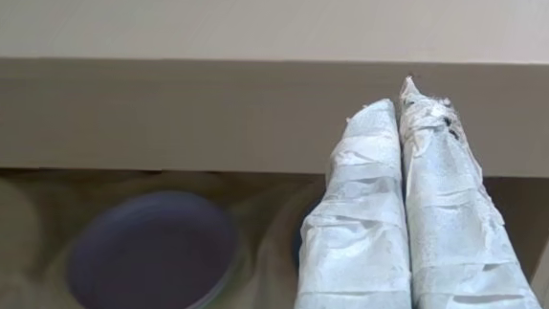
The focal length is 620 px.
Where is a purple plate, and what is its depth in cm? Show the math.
Position in the image: (151, 253)
Edges: (71, 295), (233, 226)
Size in pixels = √((233 − 71)² + (295 − 226)²) = 176 px
Actual size ≈ 19.1 cm
Distance = focal length × actual size ÷ size in pixels = 620 × 19.1 ÷ 176 = 67.3 cm
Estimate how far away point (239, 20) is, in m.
0.35
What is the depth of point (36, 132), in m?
0.38
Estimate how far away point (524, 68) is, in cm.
33.3
